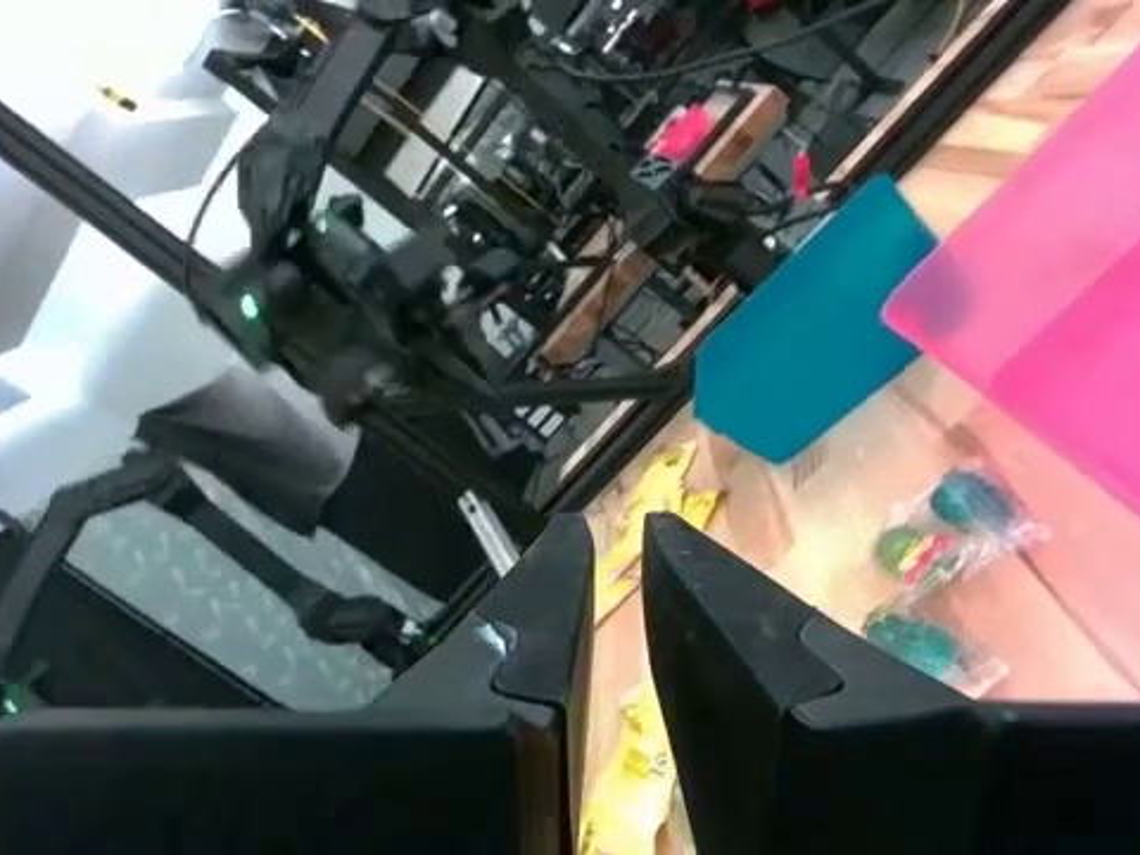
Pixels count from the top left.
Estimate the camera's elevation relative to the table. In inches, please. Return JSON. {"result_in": 9.3}
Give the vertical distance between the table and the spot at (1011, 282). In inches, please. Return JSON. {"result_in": 1.2}
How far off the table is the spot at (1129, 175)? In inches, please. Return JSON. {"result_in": 1.1}
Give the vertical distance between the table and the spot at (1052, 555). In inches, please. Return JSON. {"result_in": 0.0}
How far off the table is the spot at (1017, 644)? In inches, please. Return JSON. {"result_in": 0.0}
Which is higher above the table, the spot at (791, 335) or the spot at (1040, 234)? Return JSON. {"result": "spot at (791, 335)"}
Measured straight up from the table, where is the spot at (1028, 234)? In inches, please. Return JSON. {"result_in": 1.6}
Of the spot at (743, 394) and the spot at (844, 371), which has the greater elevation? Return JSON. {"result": "spot at (743, 394)"}
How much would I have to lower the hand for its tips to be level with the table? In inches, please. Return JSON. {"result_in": 7.7}
